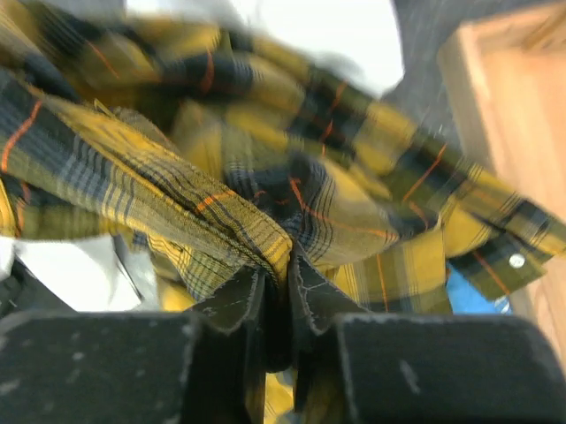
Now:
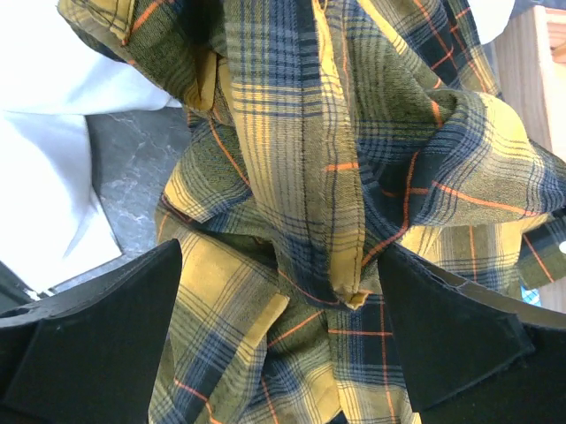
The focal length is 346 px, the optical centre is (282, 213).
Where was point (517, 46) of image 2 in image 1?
[455, 65]
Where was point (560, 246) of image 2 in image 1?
[510, 259]
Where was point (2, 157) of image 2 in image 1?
[66, 257]
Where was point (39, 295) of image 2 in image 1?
hidden
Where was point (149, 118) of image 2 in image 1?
hidden
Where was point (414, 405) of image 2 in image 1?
on the gripper
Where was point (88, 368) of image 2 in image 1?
on the gripper
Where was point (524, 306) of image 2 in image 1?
on the gripper
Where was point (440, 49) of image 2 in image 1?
[318, 129]
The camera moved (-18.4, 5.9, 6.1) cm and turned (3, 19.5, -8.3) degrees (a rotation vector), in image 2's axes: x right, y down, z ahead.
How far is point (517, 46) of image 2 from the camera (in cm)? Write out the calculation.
Same point in image 1: (455, 65)
Lens distortion: small
With the camera's turn undone = (455, 65) rotated by (-3, -19.5, 8.3) degrees = (339, 115)
Parallax in x = 339 - 517 = -178 px
Pixels from centre = 339 - 282 = 57 px
Depth = (focal length * move right - pixels from centre * move ahead) / parallax = (346 * (-18.4) - 57 * 6.1) / (-178) = (-6366.4 - 347.7) / (-178) = -6714.1 / (-178) = 37.7 cm
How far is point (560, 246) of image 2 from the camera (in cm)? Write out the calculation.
Same point in image 1: (510, 259)
Lens distortion: small
With the camera's turn undone = (510, 259) rotated by (-3, -19.5, 8.3) degrees = (361, 291)
Parallax in x = 361 - 560 = -199 px
Pixels from centre = 361 - 282 = 79 px
Depth = (focal length * move right - pixels from centre * move ahead) / parallax = (346 * (-18.4) - 79 * 6.1) / (-199) = (-6366.4 - 481.9) / (-199) = -6848.3 / (-199) = 34.4 cm
